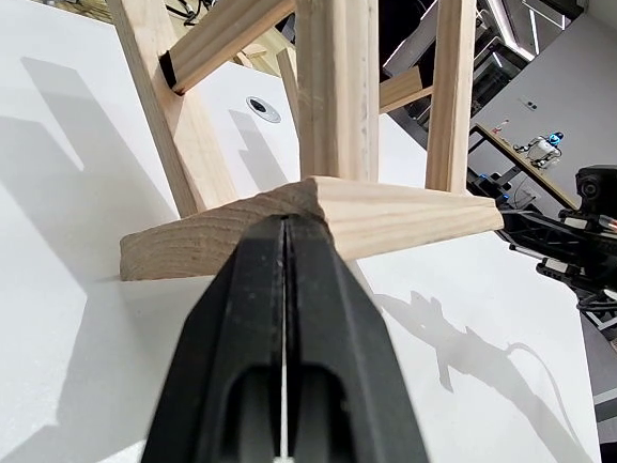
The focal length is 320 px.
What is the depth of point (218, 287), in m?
0.068
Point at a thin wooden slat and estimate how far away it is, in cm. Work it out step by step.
Location: (449, 126)
Opposite edges: (436, 69), (472, 71)
Span in the image = sqrt((472 - 436)^2 + (71 - 69)^2) = 36 px
Real span: about 2.3 cm
Depth = focal length * real span / span in the image = 320 * 2.3 / 36 = 20.4 cm
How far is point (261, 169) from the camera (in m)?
0.351
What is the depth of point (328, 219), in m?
0.090
